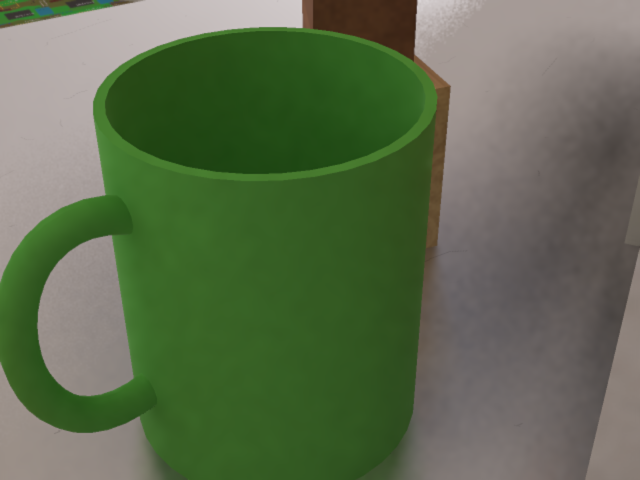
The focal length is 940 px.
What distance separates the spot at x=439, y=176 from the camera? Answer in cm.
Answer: 35.0 centimeters.
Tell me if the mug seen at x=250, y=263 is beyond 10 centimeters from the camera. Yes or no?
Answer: Yes.
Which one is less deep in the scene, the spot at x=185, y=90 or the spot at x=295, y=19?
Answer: The spot at x=185, y=90.
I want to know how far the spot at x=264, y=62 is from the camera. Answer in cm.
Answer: 28.2 centimeters.
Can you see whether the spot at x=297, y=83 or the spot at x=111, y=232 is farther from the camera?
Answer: The spot at x=297, y=83.
